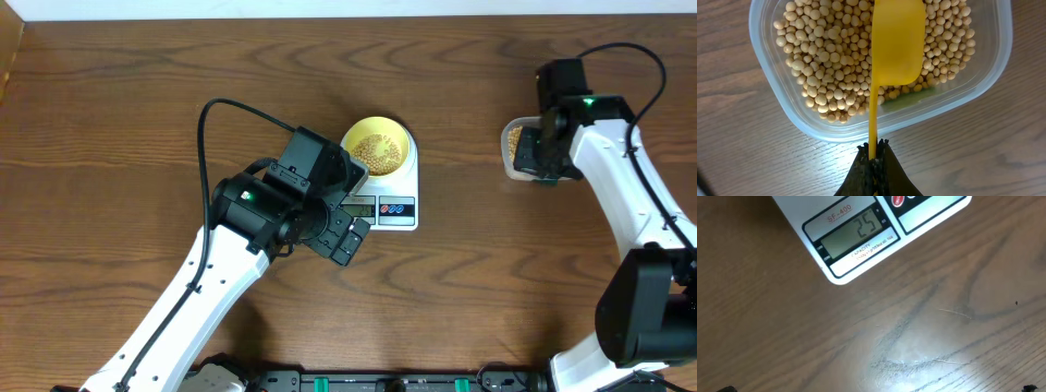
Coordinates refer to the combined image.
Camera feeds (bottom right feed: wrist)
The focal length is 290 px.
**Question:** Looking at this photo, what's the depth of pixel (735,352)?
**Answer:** Depth: 27.2 centimetres.

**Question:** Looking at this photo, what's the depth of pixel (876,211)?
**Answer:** Depth: 25.0 centimetres.

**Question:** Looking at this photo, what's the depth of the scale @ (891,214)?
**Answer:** Depth: 25.2 centimetres.

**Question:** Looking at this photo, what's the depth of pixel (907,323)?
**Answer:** Depth: 27.7 centimetres.

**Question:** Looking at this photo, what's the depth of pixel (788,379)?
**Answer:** Depth: 27.5 centimetres.

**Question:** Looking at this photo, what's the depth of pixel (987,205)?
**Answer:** Depth: 27.2 centimetres.

